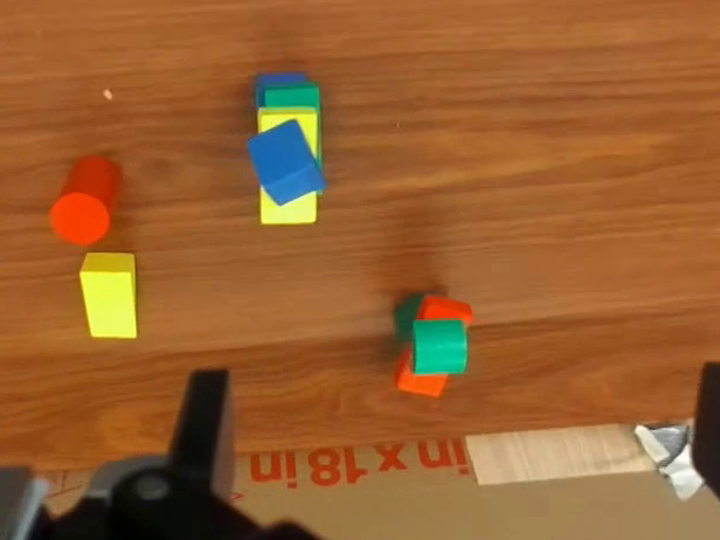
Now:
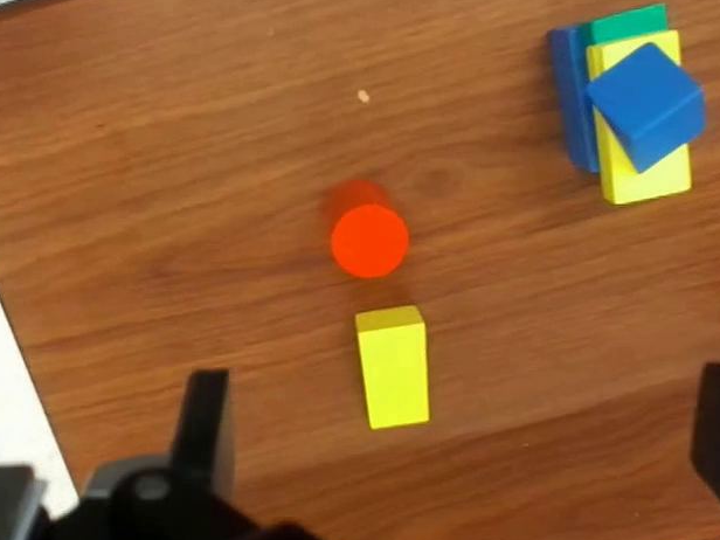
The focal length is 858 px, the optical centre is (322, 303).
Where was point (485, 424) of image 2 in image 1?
[184, 345]
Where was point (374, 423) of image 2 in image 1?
[93, 333]
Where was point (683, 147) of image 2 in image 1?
[310, 194]
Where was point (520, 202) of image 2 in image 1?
[223, 192]
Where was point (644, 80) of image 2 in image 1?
[283, 146]
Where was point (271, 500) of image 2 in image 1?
[11, 376]
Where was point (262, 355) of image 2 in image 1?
[10, 270]
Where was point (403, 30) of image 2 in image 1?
[141, 53]
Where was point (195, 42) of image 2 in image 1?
out of view
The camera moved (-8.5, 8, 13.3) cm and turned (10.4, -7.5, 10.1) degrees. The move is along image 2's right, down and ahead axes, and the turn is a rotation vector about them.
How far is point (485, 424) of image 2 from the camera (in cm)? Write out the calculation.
In image 1: (184, 345)
Lens distortion: small
Corrected for the turn = (184, 345) rotated by (-10.4, 7.5, -10.1) degrees = (318, 517)
Parallax in x = 318 − 485 = -167 px
Pixels from centre = 318 − 322 = -4 px
Depth = (focal length × move right − pixels from centre × move ahead) / parallax = (858 × (-8.5) − (-4) × 13.3) / (-167) = (-7293 − (-53.2)) / (-167) = -7239.8 / (-167) = 43.4 cm
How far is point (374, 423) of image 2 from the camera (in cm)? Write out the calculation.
In image 1: (93, 333)
Lens distortion: small
Corrected for the turn = (93, 333) rotated by (-10.4, 7.5, -10.1) degrees = (228, 519)
Parallax in x = 228 − 374 = -146 px
Pixels from centre = 228 − 322 = -94 px
Depth = (focal length × move right − pixels from centre × move ahead) / parallax = (858 × (-8.5) − (-94) × 13.3) / (-146) = (-7293 − (-1250.2)) / (-146) = -6042.8 / (-146) = 41.4 cm
